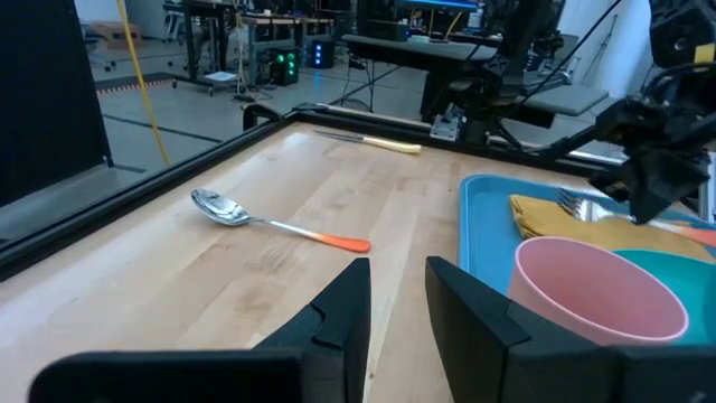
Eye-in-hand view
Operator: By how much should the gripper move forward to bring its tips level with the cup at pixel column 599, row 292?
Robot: 8.8cm
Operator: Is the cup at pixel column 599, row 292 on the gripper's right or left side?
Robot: right
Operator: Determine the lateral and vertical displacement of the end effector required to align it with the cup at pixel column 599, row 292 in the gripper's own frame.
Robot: right 13.2cm; down 6.8cm
